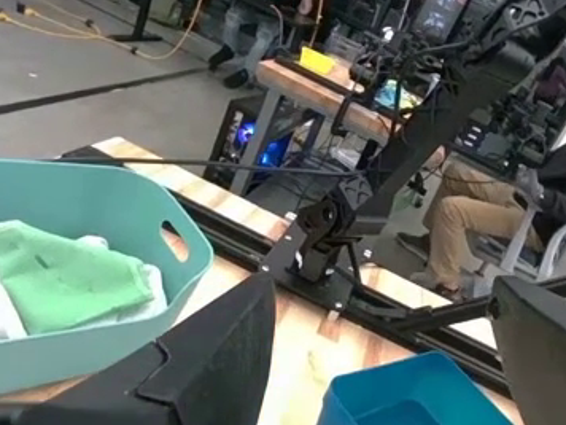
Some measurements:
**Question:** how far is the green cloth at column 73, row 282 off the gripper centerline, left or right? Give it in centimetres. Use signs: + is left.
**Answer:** +24.2

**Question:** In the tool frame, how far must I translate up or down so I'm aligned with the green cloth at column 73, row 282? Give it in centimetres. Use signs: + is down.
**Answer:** +15.5

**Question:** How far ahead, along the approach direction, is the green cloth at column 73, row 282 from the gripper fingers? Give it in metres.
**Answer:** 0.293

